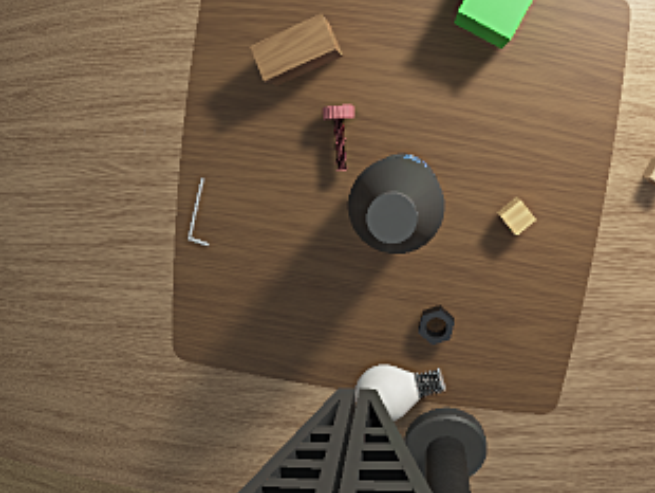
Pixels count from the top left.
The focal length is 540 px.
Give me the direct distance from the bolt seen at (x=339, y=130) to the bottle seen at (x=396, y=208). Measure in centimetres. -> approximately 19.5 cm
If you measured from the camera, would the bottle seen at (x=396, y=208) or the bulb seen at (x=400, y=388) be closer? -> the bottle
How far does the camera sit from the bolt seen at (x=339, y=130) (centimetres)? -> approximately 49.0 cm
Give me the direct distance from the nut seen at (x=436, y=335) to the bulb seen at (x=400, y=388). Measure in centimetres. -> approximately 6.5 cm
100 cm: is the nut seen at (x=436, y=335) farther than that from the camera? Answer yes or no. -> no
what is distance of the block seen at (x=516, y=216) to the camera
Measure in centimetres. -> approximately 47.3 cm
